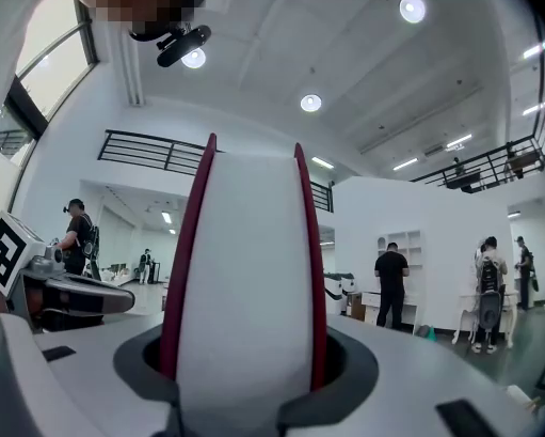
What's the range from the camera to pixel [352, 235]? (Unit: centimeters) Around 391.4 cm.
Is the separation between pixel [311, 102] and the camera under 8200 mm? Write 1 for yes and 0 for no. 1
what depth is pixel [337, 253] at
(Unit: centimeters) Somewhere near 421.8 cm.
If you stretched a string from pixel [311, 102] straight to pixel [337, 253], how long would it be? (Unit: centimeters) The distance is about 388.1 cm.
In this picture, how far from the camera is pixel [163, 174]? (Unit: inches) 102.5 in or so.
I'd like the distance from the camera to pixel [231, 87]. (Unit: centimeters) The camera is 387.1 cm from pixel [231, 87].
